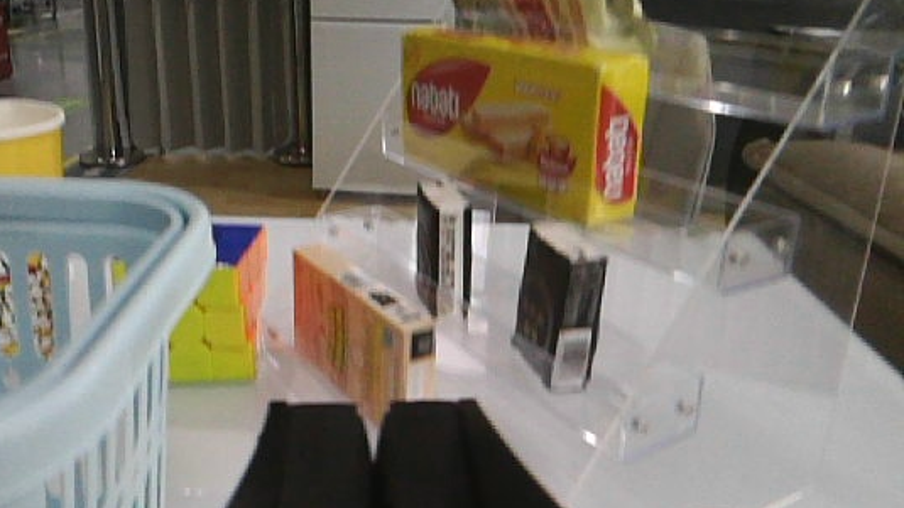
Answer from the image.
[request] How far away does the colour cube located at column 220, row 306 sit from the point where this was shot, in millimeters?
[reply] Looks like 576 mm.
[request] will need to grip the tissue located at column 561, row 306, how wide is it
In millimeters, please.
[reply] Maybe 48 mm.
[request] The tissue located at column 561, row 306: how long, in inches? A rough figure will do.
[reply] Around 3 in long.
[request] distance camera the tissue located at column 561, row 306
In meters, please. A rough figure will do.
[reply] Somewhere near 0.43 m.
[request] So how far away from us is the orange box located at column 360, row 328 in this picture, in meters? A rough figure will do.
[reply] It's about 0.54 m away.
